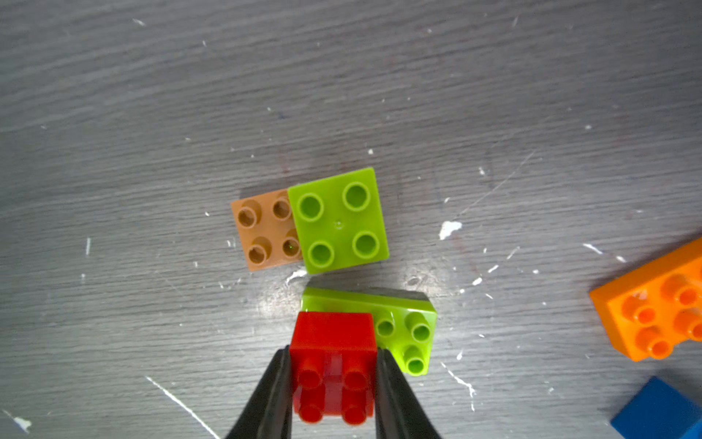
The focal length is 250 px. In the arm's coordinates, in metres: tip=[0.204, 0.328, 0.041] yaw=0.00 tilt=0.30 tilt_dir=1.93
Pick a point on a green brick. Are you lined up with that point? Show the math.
Green brick: pixel (402, 323)
Spot straight below the gripper: (343, 360)
Error right in the picture ≈ 0.024 m
Error up in the picture ≈ 0.005 m
Picture right, in the arm's axes = (cos(yaw), sin(yaw)) = (cos(0.00), sin(0.00)) = (1.000, 0.000)
Picture up, in the arm's axes = (-sin(yaw), cos(yaw)) = (0.000, 1.000)
Move = error right × picture right + error up × picture up = 0.024 × (1.000, 0.000) + 0.005 × (0.000, 1.000) = (0.024, 0.005) m
Target = tip + move = (0.204, 0.328) + (0.024, 0.005) = (0.228, 0.333) m
Distance to move = √(0.024² + 0.005²) = 0.025 m
Lined up (within 0.02 m)? 0.025 ≥ 0.02, so no
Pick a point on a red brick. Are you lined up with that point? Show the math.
Red brick: pixel (333, 330)
Spot straight below the gripper: (343, 360)
Error right in the picture ≈ -0.004 m
Error up in the picture ≈ 0.011 m
Picture right, in the arm's axes = (cos(yaw), sin(yaw)) = (cos(0.00), sin(0.00)) = (1.000, 0.000)
Picture up, in the arm's axes = (-sin(yaw), cos(yaw)) = (0.000, 1.000)
Move = error right × picture right + error up × picture up = -0.004 × (1.000, 0.000) + 0.011 × (0.000, 1.000) = (-0.004, 0.011) m
Target = tip + move = (0.204, 0.328) + (-0.004, 0.011) = (0.200, 0.339) m
Distance to move = √((-0.004)² + 0.011²) = 0.012 m
Lined up (within 0.02 m)? 0.012 < 0.02, so yes
